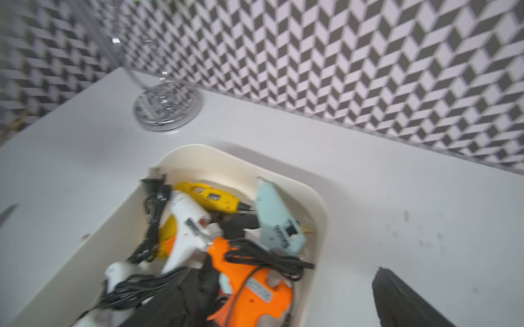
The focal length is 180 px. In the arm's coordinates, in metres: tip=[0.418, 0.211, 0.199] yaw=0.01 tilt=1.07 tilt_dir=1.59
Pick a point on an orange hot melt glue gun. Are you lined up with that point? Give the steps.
Orange hot melt glue gun: pixel (255, 291)
Spot straight below the gripper: (273, 289)
Error right in the picture ≈ -0.018 m
Error up in the picture ≈ -0.003 m
Picture right, in the arm's axes = (cos(yaw), sin(yaw)) = (cos(0.01), sin(0.01)) = (1.000, 0.010)
Picture up, in the arm's axes = (-sin(yaw), cos(yaw)) = (-0.010, 1.000)
Move = error right * picture right + error up * picture up = -0.018 * (1.000, 0.010) + (-0.003) * (-0.010, 1.000) = (-0.018, -0.003) m
Target = tip + move = (0.418, 0.211) + (-0.018, -0.003) = (0.400, 0.208) m
Length of the move = sqrt((-0.018)^2 + (-0.003)^2) = 0.018 m
Lined up (within 0.02 m)? 0.018 < 0.02, so yes
